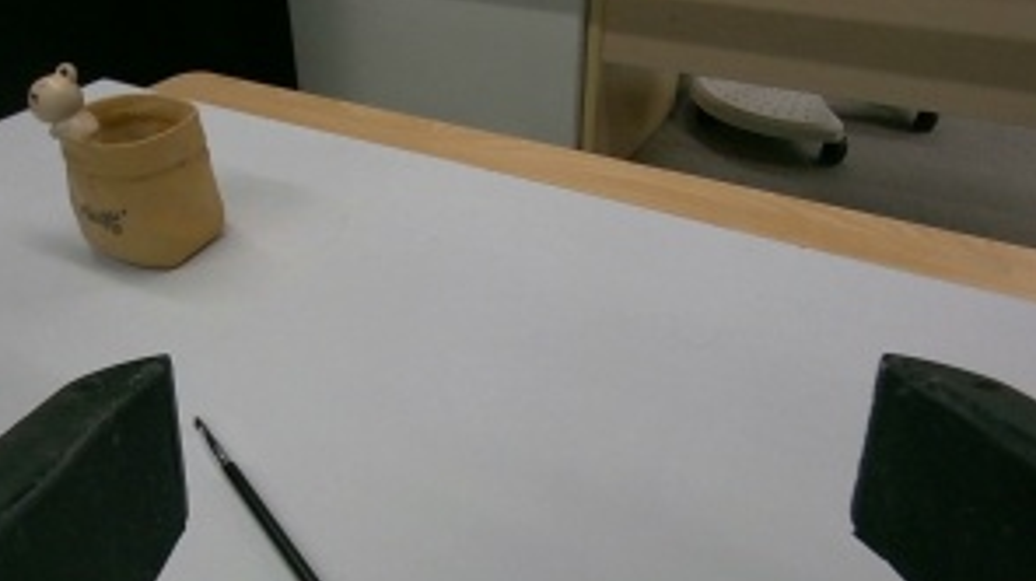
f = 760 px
What's the grasp width for the small tan pouch-shaped cup (centimeters)?
=> About 7.8 centimetres.
